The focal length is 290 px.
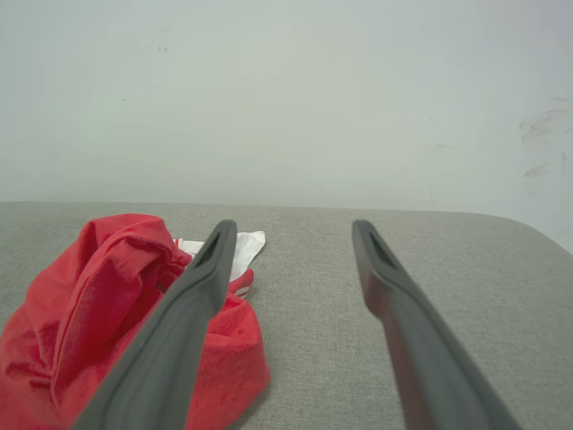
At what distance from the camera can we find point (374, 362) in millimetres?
223

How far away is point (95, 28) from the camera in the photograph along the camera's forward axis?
540mm

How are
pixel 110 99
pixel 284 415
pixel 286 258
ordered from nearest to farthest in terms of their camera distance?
pixel 284 415 < pixel 286 258 < pixel 110 99

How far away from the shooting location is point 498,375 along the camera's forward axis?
213 mm

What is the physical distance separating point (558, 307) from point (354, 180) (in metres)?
0.402

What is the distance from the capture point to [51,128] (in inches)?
25.07

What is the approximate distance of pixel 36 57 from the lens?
57.3cm

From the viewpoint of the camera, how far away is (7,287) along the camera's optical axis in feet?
0.977

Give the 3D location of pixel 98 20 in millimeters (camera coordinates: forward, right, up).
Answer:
(533, -354, 367)

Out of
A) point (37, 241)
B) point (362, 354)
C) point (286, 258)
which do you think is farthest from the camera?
point (37, 241)

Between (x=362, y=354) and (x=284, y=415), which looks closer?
(x=284, y=415)

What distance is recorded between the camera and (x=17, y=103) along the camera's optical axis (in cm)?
61.9

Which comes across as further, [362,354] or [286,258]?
[286,258]

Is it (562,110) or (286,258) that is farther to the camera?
(562,110)

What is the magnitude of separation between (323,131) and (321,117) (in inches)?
1.06

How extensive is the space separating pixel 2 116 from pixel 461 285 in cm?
93.9

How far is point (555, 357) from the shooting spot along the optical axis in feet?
0.742

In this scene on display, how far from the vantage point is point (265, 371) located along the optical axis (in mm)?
197

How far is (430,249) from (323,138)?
0.320 metres

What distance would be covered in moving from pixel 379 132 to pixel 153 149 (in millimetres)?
476

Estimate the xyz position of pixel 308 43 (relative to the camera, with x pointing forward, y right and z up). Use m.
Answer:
(0.517, 0.039, 0.309)

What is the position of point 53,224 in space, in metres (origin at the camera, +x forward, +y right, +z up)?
(0.428, -0.345, -0.014)
